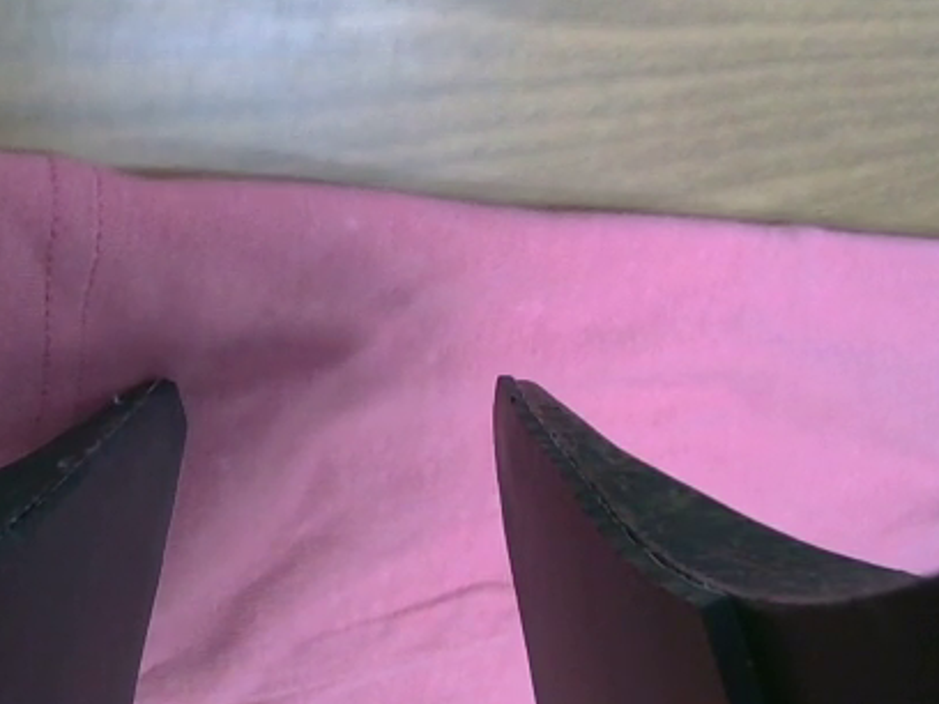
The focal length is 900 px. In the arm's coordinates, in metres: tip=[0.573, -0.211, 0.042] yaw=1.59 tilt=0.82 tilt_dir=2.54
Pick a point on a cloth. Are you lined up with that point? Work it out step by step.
Cloth: pixel (882, 396)
Going straight down, the gripper lands at: (282, 362)
Gap right in the image: about 0.209 m
Gap up in the image: about -0.049 m
Image right, in the arm's axes = (cos(yaw), sin(yaw)) = (cos(1.59), sin(1.59)) = (-0.019, 1.000)
Image up, in the arm's axes = (-sin(yaw), cos(yaw)) = (-1.000, -0.019)
Move = gap right * image right + gap up * image up = 0.209 * (-0.019, 1.000) + (-0.049) * (-1.000, -0.019) = (0.045, 0.210) m
New position = tip + move = (0.573, -0.211) + (0.045, 0.210) = (0.618, -0.001) m
Length of the move = sqrt(0.045^2 + 0.210^2) = 0.215 m
Lined up (within 0.02 m)? 0.215 >= 0.02, so no
